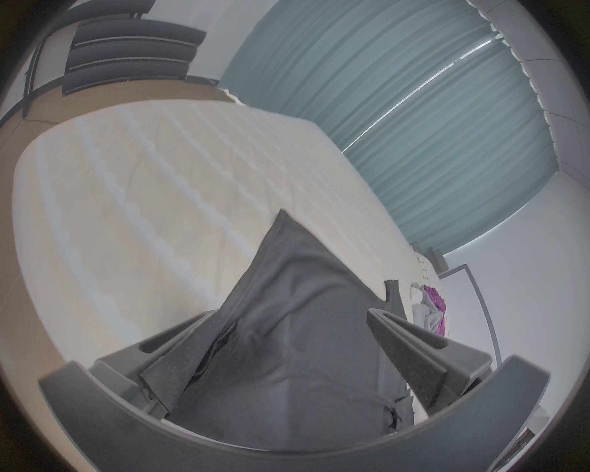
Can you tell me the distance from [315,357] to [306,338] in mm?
29

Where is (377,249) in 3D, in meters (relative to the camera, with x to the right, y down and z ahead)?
(0.307, 0.047, 0.550)

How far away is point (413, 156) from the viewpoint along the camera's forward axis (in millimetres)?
1144

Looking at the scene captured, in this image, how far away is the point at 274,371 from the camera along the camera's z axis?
0.449ft

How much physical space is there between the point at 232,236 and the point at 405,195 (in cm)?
171.1

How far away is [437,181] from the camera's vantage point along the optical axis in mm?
1163

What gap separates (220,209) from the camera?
20.6 centimetres

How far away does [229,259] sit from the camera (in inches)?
7.19

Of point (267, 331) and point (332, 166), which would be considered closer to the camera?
point (267, 331)

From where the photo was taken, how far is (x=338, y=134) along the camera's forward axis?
1.279m

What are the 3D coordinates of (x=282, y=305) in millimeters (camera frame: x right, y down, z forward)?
(-15, 88, 194)

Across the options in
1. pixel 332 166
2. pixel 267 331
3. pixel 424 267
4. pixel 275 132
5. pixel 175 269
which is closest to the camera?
pixel 175 269

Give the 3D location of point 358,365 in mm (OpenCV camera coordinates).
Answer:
(113, 227, 219)

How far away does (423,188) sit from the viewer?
1256 millimetres

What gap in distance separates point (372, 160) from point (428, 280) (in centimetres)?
116.9

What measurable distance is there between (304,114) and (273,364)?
1.716 metres

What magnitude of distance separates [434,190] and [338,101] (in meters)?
1.239

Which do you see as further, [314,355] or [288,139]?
[288,139]

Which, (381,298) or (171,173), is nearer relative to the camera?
(171,173)

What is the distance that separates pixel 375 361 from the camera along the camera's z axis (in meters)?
0.253

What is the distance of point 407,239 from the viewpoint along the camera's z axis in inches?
64.05

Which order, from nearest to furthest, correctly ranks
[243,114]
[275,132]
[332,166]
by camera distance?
[243,114], [275,132], [332,166]

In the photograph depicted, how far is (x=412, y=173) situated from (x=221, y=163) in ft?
5.405
